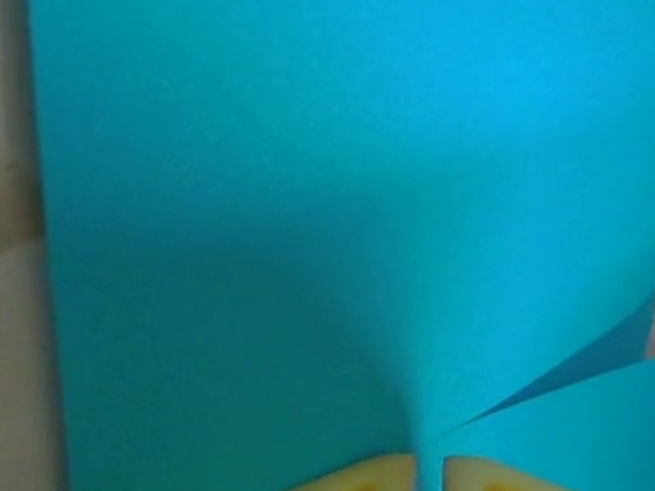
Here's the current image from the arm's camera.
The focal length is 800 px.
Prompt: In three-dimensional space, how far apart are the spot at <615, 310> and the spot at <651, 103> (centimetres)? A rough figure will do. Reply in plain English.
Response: Looks like 3 cm.

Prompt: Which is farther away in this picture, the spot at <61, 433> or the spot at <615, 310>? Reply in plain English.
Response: The spot at <615, 310> sits farther back.

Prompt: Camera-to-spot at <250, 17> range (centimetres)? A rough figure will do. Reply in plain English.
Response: I'd say 7 cm.

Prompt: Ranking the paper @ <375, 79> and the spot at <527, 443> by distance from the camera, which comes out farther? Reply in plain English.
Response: the spot at <527, 443>

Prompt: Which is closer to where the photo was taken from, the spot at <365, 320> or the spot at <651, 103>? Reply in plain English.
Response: I'd say the spot at <365, 320>.

